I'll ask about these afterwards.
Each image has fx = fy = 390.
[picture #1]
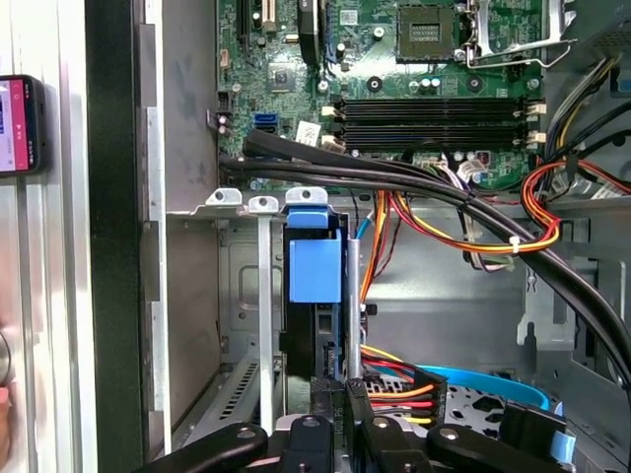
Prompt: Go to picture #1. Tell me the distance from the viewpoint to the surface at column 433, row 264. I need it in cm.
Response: Looks like 31.7 centimeters.

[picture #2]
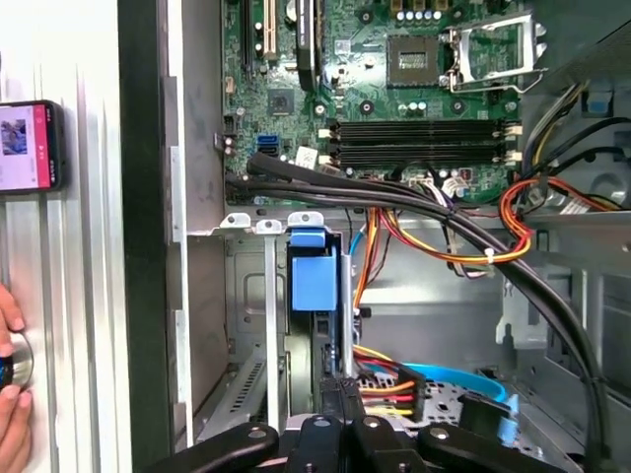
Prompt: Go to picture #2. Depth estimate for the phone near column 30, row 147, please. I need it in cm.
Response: Around 34.0 centimeters.

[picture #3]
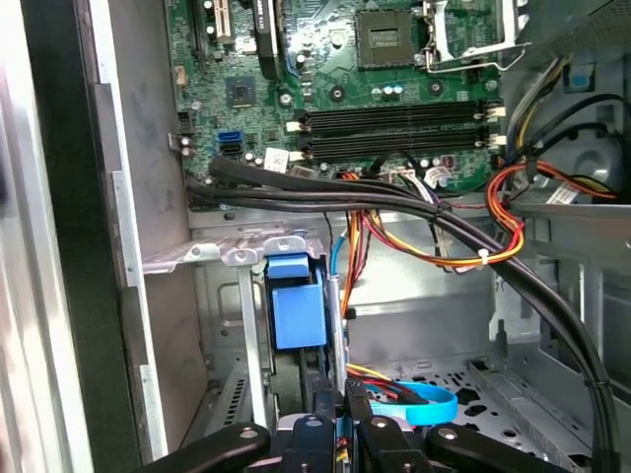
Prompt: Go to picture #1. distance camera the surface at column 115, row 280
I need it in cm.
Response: Looks like 14.8 centimeters.

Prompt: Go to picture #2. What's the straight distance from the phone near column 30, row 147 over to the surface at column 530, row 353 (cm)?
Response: Roughly 45.7 centimeters in a straight line.

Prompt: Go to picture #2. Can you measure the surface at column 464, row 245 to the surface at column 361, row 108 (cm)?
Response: Approximately 14.0 centimeters.

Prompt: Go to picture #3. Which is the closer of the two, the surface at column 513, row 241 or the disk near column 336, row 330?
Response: The disk near column 336, row 330, it seems.

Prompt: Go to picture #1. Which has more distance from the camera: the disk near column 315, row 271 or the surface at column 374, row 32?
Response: I think the surface at column 374, row 32.

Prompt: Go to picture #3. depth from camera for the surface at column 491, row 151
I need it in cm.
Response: Looks like 30.1 centimeters.

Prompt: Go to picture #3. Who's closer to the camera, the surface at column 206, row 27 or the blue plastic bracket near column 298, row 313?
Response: The blue plastic bracket near column 298, row 313 is the nearer one.

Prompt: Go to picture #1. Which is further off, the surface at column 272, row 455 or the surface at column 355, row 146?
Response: It would be the surface at column 355, row 146.

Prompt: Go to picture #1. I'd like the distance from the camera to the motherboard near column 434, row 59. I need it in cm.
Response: The camera is 29.0 centimeters from the motherboard near column 434, row 59.

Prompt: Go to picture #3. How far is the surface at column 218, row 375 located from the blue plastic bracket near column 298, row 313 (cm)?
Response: I get 19.3 centimeters.

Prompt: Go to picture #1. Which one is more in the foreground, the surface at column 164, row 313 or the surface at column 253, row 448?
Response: That's the surface at column 253, row 448.

